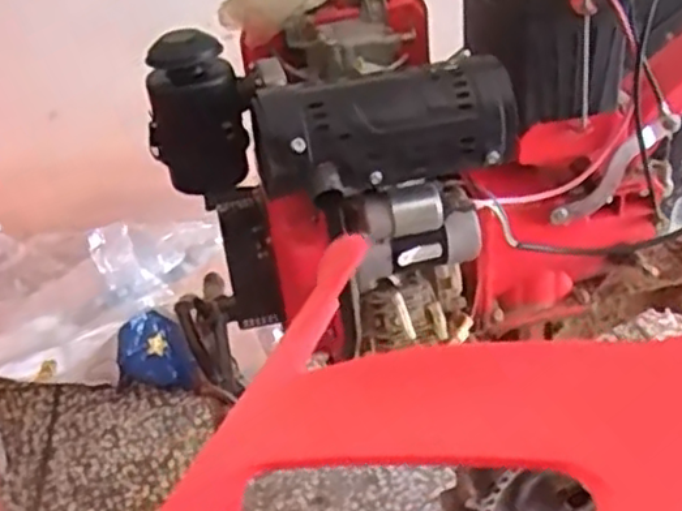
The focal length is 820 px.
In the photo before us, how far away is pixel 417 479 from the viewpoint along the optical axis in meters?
1.42

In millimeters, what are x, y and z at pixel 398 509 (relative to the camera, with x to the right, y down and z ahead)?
(94, 416, 1350)

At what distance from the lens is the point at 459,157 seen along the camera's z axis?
853 millimetres

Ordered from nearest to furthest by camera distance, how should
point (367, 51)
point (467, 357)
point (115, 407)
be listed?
point (467, 357)
point (367, 51)
point (115, 407)

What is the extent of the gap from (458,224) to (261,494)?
2.221 ft

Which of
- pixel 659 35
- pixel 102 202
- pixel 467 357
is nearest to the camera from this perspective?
pixel 467 357

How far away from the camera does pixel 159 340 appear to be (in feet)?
5.21

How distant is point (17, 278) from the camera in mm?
1356

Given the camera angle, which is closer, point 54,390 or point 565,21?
point 565,21

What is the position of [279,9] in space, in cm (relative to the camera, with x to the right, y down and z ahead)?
(-7.6, -30.6, 102.0)

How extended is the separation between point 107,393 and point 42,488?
23.3 cm

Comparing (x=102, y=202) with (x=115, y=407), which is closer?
(x=115, y=407)

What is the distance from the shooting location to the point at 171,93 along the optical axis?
35.59 inches

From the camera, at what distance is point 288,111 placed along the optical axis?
0.81 meters

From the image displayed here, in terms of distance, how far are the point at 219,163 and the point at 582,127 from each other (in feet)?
1.41

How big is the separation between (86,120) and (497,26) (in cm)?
106.4

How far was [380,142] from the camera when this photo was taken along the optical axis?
80.9 cm

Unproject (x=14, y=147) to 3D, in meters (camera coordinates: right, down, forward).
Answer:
(-0.700, -0.231, 1.739)

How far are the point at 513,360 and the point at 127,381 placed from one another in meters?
1.39

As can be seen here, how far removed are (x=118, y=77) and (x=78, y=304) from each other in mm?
495

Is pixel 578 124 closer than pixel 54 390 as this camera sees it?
Yes

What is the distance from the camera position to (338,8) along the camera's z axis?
41.12 inches

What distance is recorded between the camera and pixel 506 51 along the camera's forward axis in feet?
3.14
